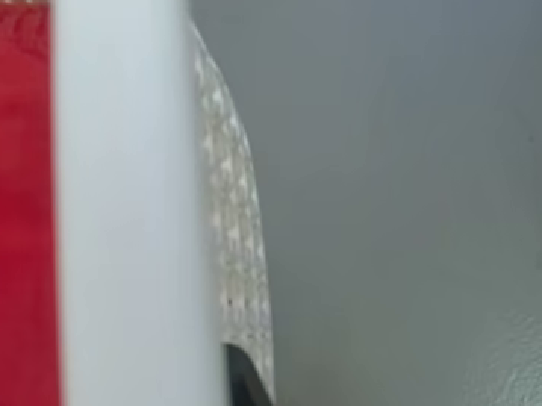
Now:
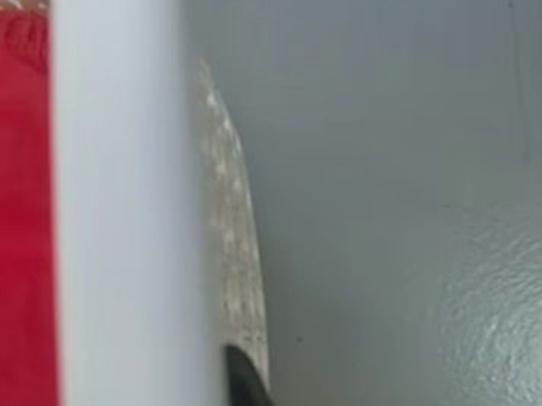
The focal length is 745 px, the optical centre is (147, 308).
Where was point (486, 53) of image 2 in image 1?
[494, 148]
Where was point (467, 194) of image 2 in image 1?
[474, 270]
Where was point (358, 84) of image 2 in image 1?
[380, 168]
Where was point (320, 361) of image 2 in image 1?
out of view
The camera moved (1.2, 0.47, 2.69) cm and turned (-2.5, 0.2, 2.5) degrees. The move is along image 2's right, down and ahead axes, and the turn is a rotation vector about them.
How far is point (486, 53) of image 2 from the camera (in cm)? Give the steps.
Match in image 1: (494, 148)
Lens distortion: small
Without the rotation = (494, 148) rotated by (2.5, -0.2, -2.5) degrees = (487, 99)
Shift in y = 99 − 53 = 46 px
Pixels from centre = 99 − 308 = -209 px
Depth = (focal length × move down − pixels from centre × move ahead) / shift = (745 × 0.47 − (-209) × 2.69) / 46 = (350.15 − (-562.21)) / 46 = 912.36 / 46 = 19.8 cm
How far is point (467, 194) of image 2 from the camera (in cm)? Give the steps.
Match in image 1: (474, 270)
Lens distortion: small
Without the rotation = (474, 270) rotated by (2.5, -0.2, -2.5) degrees = (469, 223)
Shift in y = 223 − 194 = 29 px
Pixels from centre = 223 − 308 = -85 px
Depth = (focal length × move down − pixels from centre × move ahead) / shift = (745 × 0.47 − (-85) × 2.69) / 29 = (350.15 − (-228.65)) / 29 = 578.8 / 29 = 20.0 cm
